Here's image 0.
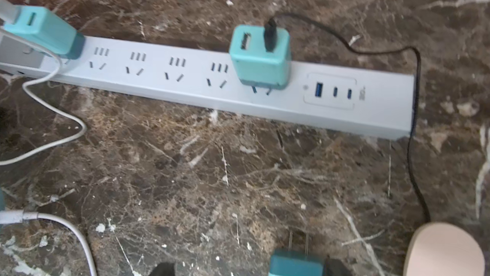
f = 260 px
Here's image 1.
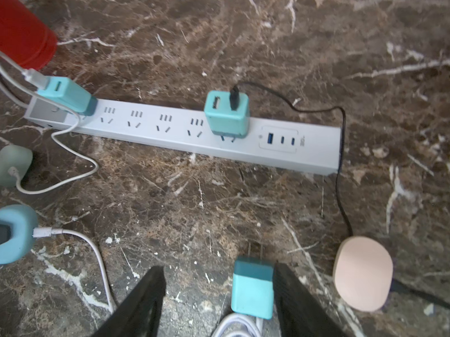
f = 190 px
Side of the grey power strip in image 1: right.
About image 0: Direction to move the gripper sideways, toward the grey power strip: right.
